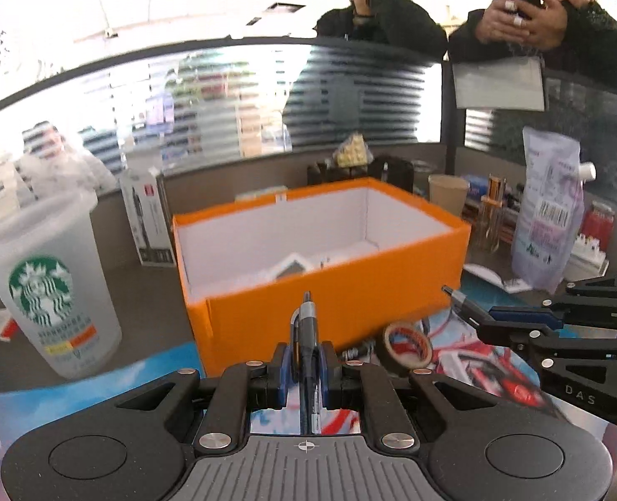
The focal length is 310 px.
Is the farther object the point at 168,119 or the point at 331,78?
the point at 331,78

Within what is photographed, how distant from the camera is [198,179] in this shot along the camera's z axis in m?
0.485

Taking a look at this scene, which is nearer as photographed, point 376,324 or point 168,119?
point 376,324

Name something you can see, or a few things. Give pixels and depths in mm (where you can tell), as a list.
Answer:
- cup [43,286]: 203 mm
- glass partition [349,97]
- desk [139,302]: 380 mm
- orange box [349,294]: 253 mm

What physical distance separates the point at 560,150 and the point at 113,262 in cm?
70.1

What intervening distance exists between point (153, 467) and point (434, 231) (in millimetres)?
366

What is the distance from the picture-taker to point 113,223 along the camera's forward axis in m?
0.438

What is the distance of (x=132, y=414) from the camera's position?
0.199 ft

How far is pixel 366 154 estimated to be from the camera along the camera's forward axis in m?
0.594

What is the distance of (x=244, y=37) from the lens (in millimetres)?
421

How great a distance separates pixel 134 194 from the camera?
405mm

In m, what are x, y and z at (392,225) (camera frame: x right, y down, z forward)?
(0.119, -0.036, 0.431)

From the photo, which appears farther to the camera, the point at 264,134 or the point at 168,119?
the point at 264,134

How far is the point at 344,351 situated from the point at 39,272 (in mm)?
292

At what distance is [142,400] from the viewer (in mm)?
72

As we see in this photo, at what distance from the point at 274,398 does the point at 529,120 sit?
27.77 inches

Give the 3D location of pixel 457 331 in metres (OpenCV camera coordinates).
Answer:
(0.163, 0.086, 0.305)

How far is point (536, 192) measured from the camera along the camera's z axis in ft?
1.122
